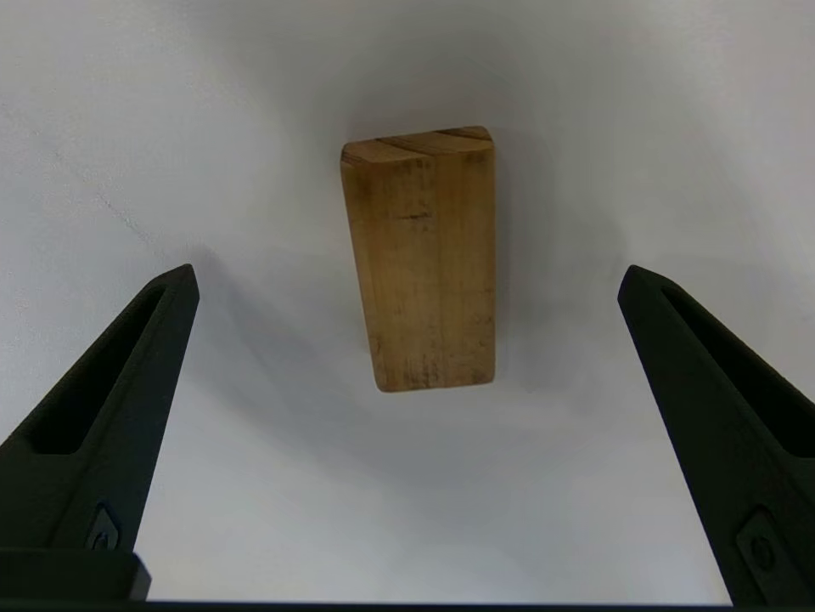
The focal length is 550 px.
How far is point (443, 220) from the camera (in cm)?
10.8
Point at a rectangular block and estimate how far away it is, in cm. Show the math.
Location: (424, 254)
Edges: (356, 270), (495, 253)
Size in the image = √((495 - 356)² + (270 - 253)²) = 140 px
True size ≈ 2.9 cm
Distance = focal length · true size / size in the image = 550 · 2.9 / 140 = 11.4 cm
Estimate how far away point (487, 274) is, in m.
0.115
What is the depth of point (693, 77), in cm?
11.4
